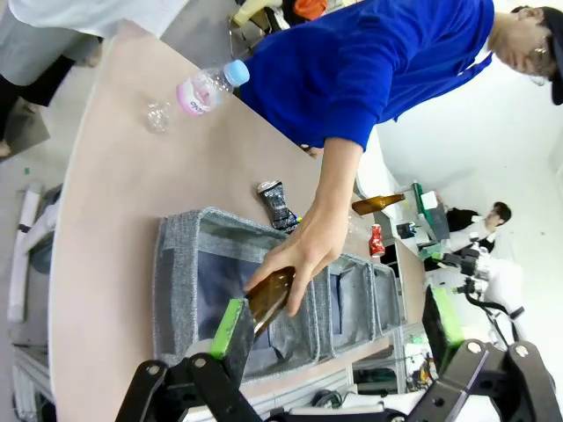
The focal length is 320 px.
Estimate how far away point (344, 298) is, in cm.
83.8
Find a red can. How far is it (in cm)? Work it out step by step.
Location: (376, 242)
Edge pixels: (377, 224), (377, 257)
Apparent size = 257 - 224 = 33 px
Physical size: about 12.6 cm
Distance from the camera = focal length * physical size / apparent size = 320 * 12.6 / 33 = 122.2 cm
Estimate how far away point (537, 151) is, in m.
2.75
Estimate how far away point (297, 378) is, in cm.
60.5
